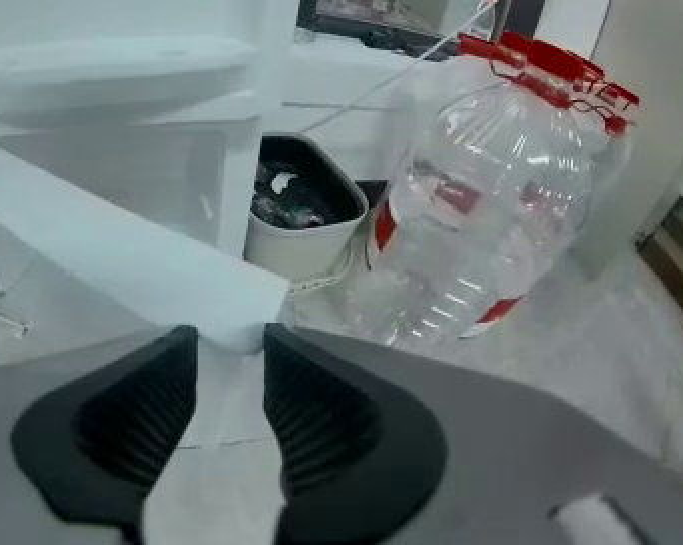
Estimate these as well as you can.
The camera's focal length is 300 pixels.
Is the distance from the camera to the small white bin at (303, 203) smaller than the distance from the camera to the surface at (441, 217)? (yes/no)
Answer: No.
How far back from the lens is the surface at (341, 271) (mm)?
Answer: The surface at (341, 271) sits about 545 mm away.
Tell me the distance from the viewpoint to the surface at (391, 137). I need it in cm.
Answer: Approximately 67.4 cm.
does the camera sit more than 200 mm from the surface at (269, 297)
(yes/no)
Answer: No.
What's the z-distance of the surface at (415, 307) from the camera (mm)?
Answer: I'd estimate 493 mm.
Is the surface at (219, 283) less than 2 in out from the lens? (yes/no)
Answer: No.
